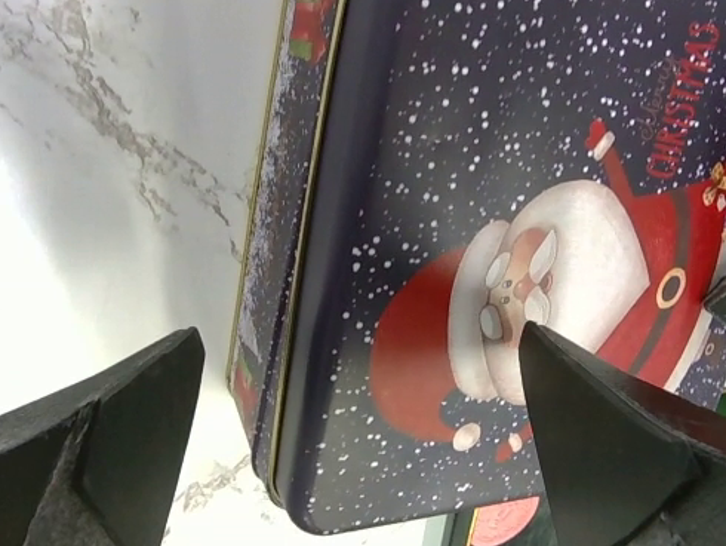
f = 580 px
distance camera to the pink cookie at (511, 521):
300 millimeters
distance camera to the spot at pixel (568, 517):
112 millimeters
distance camera to the spot at pixel (449, 468):
169 millimeters
distance camera to the spot at pixel (540, 402):
130 millimeters
distance camera to the spot at pixel (240, 487):
231 millimeters
distance camera to the spot at pixel (117, 281):
175 millimeters
